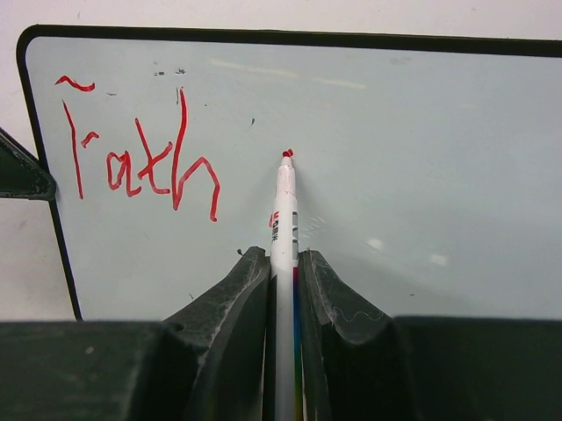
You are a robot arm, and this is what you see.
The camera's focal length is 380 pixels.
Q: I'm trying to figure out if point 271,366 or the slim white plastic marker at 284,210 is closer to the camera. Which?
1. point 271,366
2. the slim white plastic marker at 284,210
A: 1.
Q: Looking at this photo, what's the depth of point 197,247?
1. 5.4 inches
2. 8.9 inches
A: 2.
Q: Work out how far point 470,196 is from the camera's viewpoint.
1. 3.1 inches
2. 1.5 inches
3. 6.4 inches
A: 3.
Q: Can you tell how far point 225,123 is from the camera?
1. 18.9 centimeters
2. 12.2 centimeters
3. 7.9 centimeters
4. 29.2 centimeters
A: 1.
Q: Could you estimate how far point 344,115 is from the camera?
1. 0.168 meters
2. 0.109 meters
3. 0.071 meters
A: 1.
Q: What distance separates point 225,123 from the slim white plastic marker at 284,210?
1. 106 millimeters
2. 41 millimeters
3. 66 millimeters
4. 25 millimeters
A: 3.
